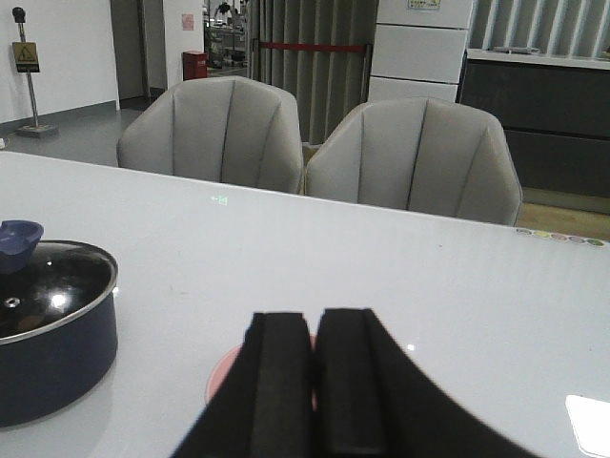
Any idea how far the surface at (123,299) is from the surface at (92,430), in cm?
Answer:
Around 19.8 centimeters.
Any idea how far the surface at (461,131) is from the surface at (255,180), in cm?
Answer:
Around 52.3 centimeters.
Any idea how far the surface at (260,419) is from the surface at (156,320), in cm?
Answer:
Around 48.9 centimeters.
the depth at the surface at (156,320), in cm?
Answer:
Roughly 53.0 centimeters from the viewpoint.
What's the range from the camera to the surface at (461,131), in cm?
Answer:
I'd say 110.3 centimeters.
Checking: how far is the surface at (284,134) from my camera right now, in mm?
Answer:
Approximately 1152 millimeters.
